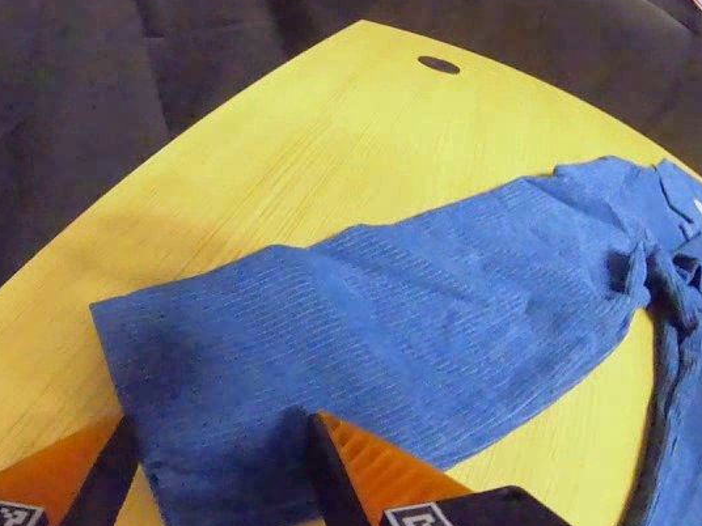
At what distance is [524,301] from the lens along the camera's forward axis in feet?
0.725

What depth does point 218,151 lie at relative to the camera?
0.253m

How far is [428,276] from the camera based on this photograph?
0.215 metres

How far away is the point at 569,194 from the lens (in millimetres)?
307

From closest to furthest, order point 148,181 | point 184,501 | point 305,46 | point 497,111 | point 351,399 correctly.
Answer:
point 184,501 → point 351,399 → point 148,181 → point 497,111 → point 305,46

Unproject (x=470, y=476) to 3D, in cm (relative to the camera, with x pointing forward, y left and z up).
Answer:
(15.2, -5.8, -9.8)

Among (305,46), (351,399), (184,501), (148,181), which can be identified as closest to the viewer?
(184,501)

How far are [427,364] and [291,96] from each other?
0.268 meters

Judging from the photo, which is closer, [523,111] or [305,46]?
[523,111]

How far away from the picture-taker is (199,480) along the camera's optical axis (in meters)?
0.123

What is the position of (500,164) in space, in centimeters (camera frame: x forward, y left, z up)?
(32.9, -13.0, 9.1)

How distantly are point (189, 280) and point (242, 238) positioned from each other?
4.2 cm

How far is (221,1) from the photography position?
0.552 meters

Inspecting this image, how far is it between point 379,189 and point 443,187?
0.168 feet

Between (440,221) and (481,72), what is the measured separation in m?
0.366

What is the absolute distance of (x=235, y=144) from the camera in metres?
0.261

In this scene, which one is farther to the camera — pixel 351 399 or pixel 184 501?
pixel 351 399

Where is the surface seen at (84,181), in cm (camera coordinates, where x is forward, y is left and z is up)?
(56.1, 41.7, 15.9)

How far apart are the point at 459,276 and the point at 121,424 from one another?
17.8 centimetres

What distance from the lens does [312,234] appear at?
0.723 feet

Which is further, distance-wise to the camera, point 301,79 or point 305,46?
point 305,46

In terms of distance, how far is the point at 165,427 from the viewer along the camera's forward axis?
13.1 centimetres

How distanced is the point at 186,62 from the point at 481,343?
27.27 inches
